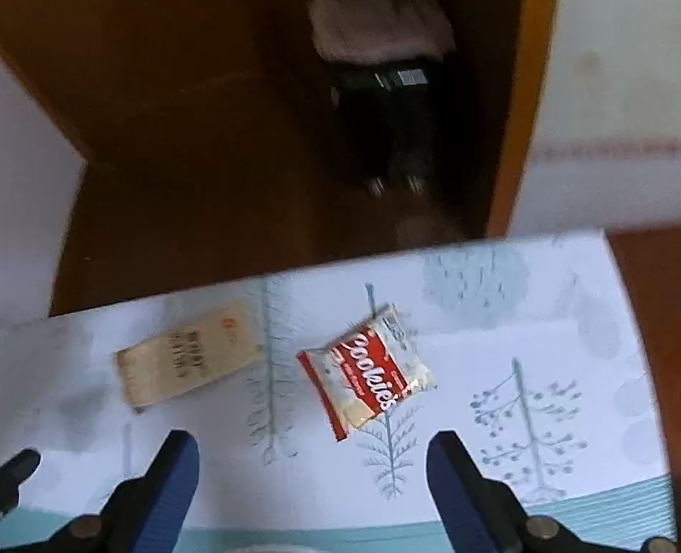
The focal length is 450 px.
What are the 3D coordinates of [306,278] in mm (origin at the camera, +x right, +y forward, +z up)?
(-27, 355, -1)

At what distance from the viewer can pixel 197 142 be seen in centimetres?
144.3

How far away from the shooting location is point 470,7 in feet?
2.148

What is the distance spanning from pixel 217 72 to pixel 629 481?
1374 mm

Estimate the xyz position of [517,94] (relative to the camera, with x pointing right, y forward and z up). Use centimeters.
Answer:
(28.1, 62.5, 29.2)

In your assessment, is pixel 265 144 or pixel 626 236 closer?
pixel 626 236

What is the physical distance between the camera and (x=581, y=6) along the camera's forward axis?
0.483 meters

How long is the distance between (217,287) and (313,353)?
0.358ft

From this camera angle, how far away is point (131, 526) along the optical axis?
2.58 inches

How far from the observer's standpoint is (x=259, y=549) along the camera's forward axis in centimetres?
26.3

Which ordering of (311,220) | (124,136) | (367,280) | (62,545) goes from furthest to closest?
(124,136) → (311,220) → (367,280) → (62,545)

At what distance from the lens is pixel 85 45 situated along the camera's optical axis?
3.345ft

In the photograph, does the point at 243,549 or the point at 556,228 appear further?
the point at 556,228

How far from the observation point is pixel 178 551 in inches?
10.53

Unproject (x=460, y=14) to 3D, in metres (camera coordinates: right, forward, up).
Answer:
(0.232, 0.718, 0.500)

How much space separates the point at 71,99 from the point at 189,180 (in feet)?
1.663

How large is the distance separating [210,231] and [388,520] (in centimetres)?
111.7

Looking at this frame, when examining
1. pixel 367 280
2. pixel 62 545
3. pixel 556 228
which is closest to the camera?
pixel 62 545

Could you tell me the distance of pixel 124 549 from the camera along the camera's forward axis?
0.059 m

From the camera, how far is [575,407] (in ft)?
0.899

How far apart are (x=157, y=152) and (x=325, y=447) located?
1.448 m

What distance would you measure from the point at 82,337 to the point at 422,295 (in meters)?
0.311

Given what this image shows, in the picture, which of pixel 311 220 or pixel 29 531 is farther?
pixel 311 220
